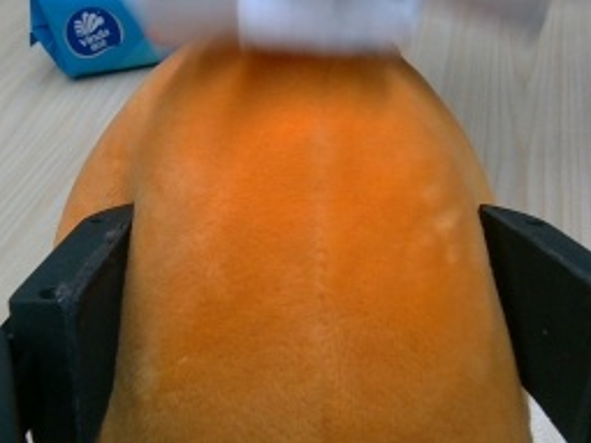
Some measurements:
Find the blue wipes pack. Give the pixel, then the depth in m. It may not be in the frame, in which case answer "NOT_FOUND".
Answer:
86,12, 0.28 meters
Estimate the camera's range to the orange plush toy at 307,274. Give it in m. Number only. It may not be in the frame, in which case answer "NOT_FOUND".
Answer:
0.07
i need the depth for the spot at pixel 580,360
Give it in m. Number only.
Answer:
0.07
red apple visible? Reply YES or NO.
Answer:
NO.
